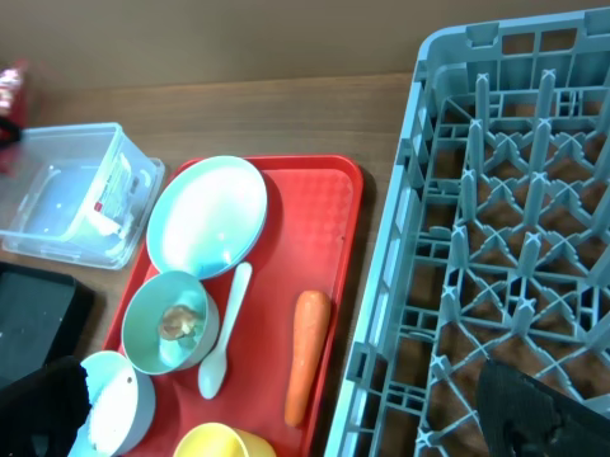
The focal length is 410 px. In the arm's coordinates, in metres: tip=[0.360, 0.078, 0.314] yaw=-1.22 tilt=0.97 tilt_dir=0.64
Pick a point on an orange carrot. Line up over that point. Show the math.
Orange carrot: at (311, 321)
Spot straight below the gripper: (417, 426)
Error right in the picture ≈ -0.087 m
Error up in the picture ≈ 0.094 m
Picture right, in the arm's axes = (cos(yaw), sin(yaw)) = (cos(-1.22), sin(-1.22)) = (0.344, -0.939)
Picture up, in the arm's axes = (-sin(yaw), cos(yaw)) = (0.939, 0.344)
Move = error right * picture right + error up * picture up = -0.087 * (0.344, -0.939) + 0.094 * (0.939, 0.344) = (0.058, 0.114) m
New position = tip + move = (0.360, 0.078) + (0.058, 0.114) = (0.418, 0.192) m
Distance to move = sqrt(0.058^2 + 0.114^2) = 0.128 m
Lined up already (within 0.02 m)? 0.128 >= 0.02, so no
